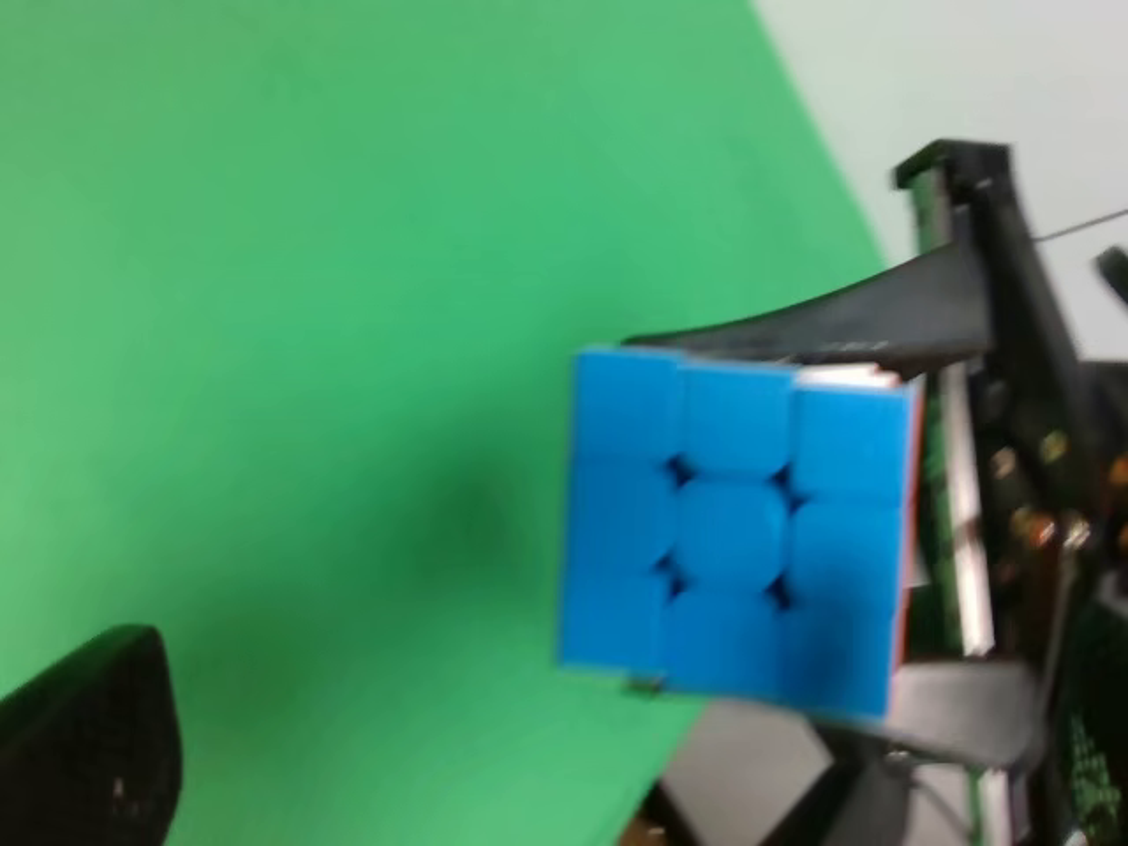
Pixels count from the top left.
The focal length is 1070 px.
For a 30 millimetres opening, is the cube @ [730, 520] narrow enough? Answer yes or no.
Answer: Yes.
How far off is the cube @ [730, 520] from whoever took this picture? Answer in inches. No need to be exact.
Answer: 7 inches.
